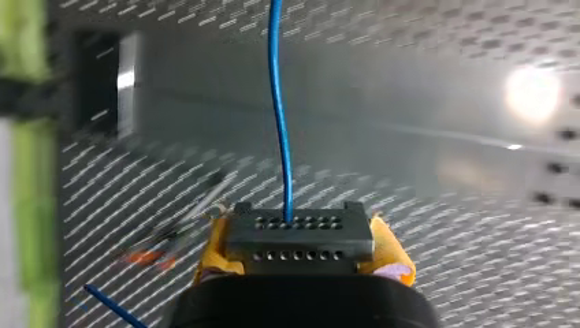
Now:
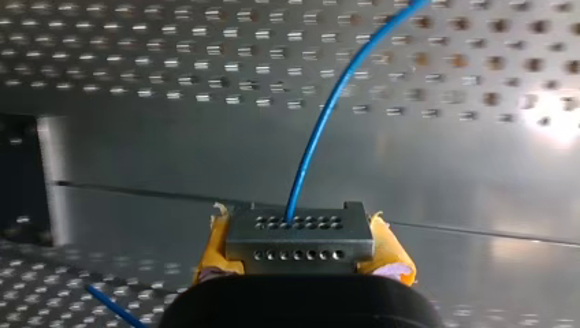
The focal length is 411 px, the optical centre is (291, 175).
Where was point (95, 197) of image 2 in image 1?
[159, 99]
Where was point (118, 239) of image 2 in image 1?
[173, 131]
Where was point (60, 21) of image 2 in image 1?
out of view
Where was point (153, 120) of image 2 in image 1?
[209, 43]
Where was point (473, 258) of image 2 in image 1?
[422, 153]
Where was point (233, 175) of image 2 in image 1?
[263, 87]
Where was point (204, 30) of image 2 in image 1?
out of view
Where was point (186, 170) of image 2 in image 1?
[229, 81]
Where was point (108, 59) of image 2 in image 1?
out of view
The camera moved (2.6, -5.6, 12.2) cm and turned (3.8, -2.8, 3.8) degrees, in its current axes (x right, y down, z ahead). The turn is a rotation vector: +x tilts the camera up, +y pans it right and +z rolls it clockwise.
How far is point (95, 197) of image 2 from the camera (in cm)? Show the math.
Match in image 1: (159, 99)
Lens distortion: small
Without the rotation = (159, 99) rotated by (-3.8, 2.8, -3.8) degrees = (178, 136)
Parallax in x = 178 − 95 = 83 px
Pixels from centre = 178 − 291 = -113 px
Depth = (focal length × move right − pixels from centre × move ahead) / parallax = (411 × 2.6 − (-113) × 12.2) / 83 = (1068.6 − (-1378.6)) / 83 = 2447.2 / 83 = 29.5 cm
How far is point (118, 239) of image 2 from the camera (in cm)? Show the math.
Match in image 1: (173, 131)
Lens distortion: small
Without the rotation = (173, 131) rotated by (-3.8, 2.8, -3.8) degrees = (193, 166)
Parallax in x = 193 − 118 = 75 px
Pixels from centre = 193 − 291 = -98 px
Depth = (focal length × move right − pixels from centre × move ahead) / parallax = (411 × 2.6 − (-98) × 12.2) / 75 = (1068.6 − (-1195.6)) / 75 = 2264.2 / 75 = 30.2 cm
